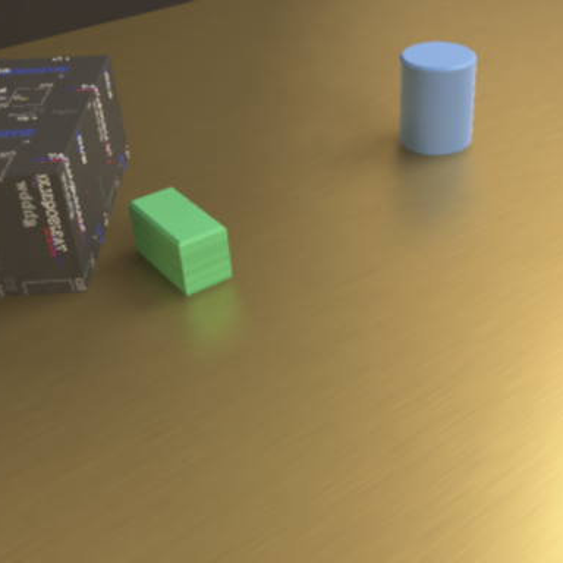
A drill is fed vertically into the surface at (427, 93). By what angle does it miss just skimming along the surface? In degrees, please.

0

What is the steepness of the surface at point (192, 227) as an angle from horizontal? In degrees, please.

1

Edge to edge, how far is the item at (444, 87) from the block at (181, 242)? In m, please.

0.139

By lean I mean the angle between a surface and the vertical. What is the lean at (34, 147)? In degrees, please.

90

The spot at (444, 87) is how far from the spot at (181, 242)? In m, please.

0.172

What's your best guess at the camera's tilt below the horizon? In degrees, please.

35

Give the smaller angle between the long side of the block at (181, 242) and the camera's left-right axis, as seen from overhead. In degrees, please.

56

